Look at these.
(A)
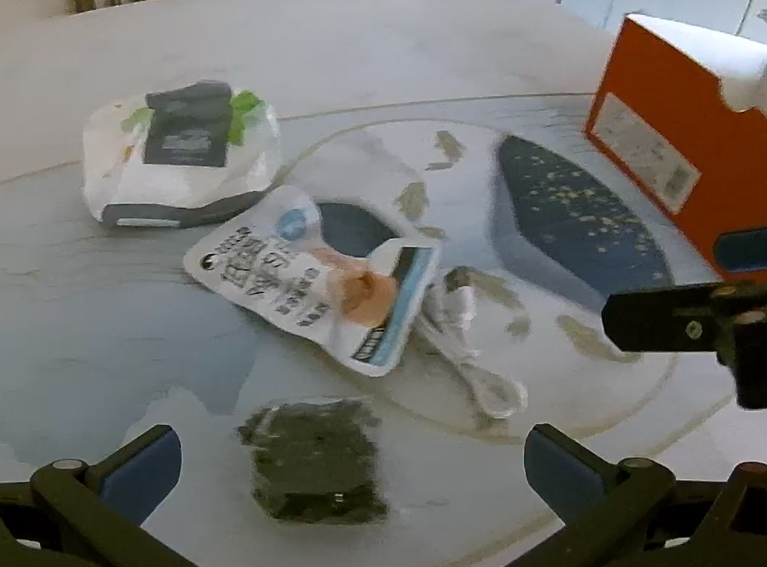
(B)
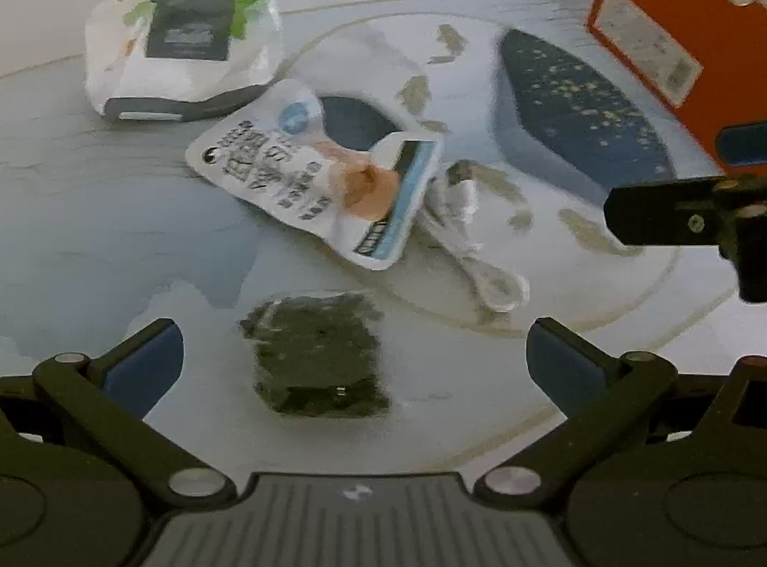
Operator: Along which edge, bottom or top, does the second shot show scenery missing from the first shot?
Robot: Bottom
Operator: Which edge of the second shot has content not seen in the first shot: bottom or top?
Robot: Bottom
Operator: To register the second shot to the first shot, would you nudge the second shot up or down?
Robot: Down
